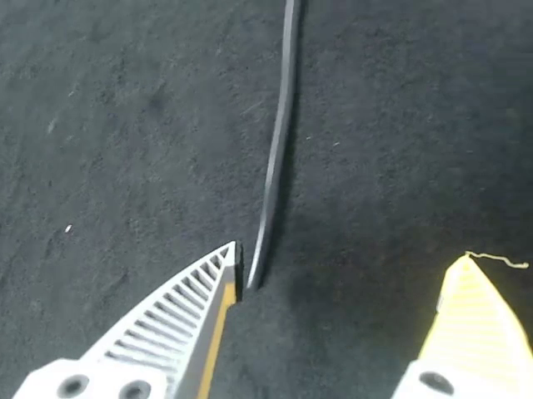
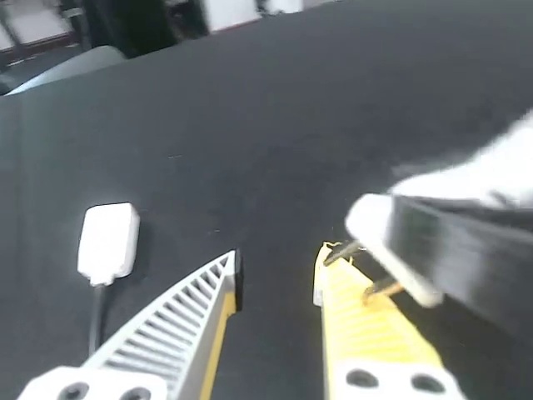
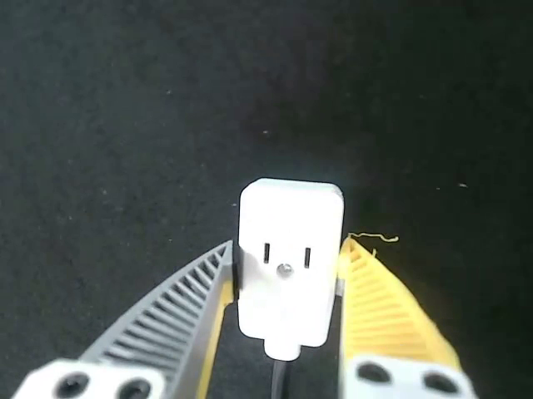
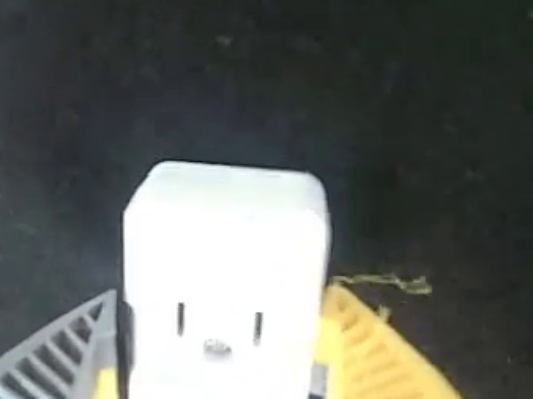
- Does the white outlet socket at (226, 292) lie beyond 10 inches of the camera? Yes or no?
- no
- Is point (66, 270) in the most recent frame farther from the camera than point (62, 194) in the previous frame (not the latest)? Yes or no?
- no
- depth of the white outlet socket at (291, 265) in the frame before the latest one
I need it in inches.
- 5 inches
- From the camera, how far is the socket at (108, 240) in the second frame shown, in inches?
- 10 inches
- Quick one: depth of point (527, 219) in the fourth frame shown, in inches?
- 5 inches
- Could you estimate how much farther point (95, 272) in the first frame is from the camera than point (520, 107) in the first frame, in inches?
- 2 inches
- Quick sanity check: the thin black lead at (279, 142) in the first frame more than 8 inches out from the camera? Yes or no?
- no
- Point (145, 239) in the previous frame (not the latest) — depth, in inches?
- 6 inches
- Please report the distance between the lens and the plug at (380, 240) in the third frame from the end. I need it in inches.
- 4 inches
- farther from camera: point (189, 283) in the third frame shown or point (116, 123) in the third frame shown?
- point (116, 123) in the third frame shown
